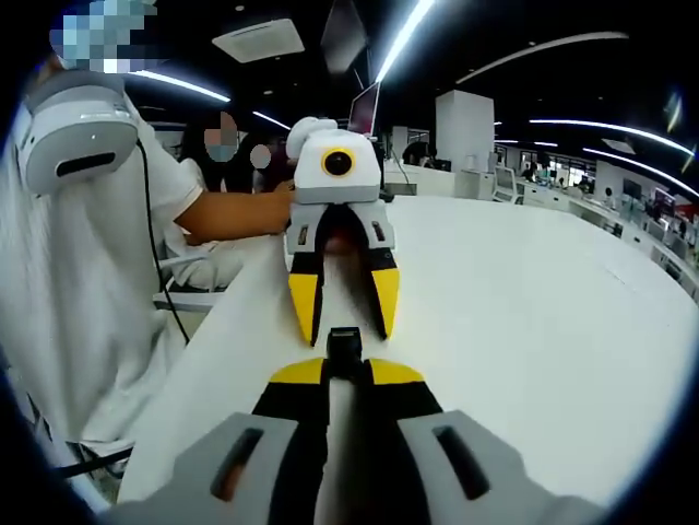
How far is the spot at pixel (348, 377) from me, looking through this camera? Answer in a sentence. Seen from the camera, the spot at pixel (348, 377) lies at a depth of 4.8 in.
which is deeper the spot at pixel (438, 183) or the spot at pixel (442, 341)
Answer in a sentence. Of the spot at pixel (438, 183) and the spot at pixel (442, 341), the more remote from the camera is the spot at pixel (438, 183).
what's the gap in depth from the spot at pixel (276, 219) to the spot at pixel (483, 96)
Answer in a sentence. The extra depth of the spot at pixel (483, 96) over the spot at pixel (276, 219) is 115.3 in.
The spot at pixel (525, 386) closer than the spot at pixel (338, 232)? yes
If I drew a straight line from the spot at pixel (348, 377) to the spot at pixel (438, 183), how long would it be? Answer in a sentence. The distance of the spot at pixel (348, 377) from the spot at pixel (438, 183) is about 85.6 in.
